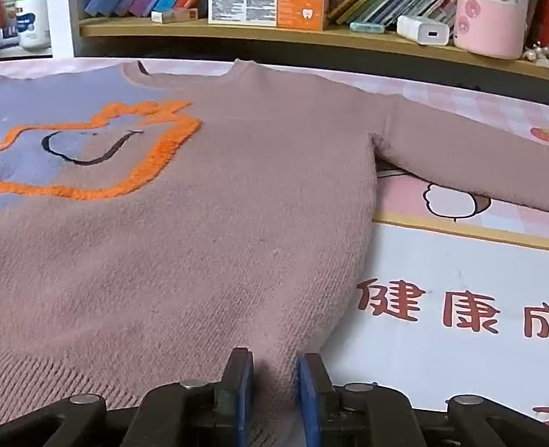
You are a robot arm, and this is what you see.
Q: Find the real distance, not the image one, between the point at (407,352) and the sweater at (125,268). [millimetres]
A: around 123 millimetres
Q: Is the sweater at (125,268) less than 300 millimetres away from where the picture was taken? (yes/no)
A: yes
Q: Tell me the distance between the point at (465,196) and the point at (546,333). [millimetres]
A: around 125 millimetres
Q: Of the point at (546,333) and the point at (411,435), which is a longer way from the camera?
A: the point at (546,333)
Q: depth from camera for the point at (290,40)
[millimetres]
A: around 580 millimetres
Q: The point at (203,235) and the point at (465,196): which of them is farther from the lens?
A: the point at (465,196)
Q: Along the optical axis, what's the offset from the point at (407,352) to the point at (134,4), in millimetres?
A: around 482 millimetres
